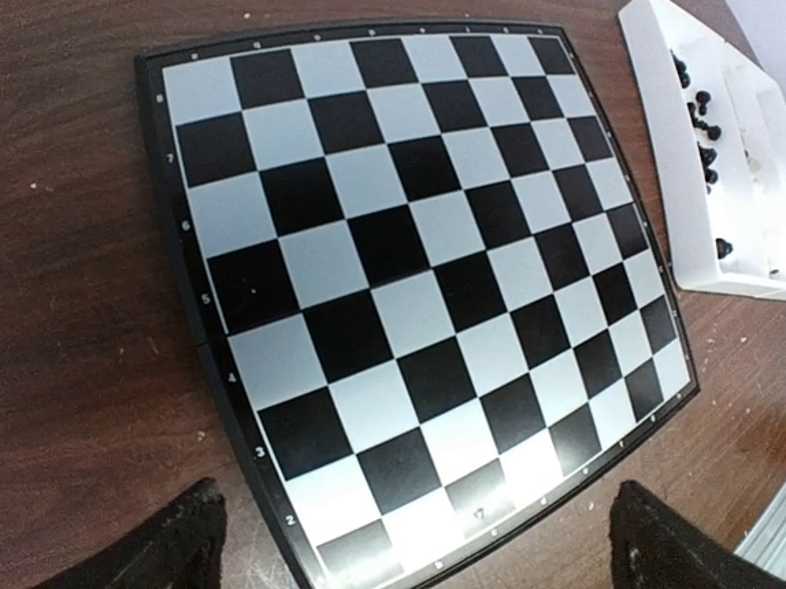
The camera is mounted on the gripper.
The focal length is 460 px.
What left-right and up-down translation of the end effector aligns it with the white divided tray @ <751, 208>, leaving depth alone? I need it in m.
0.293 m right, then 0.002 m up.
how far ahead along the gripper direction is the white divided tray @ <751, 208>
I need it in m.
0.266 m.
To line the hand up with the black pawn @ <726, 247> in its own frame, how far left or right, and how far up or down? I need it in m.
0.250 m right, then 0.024 m down.
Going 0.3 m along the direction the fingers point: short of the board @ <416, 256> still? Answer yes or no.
No.
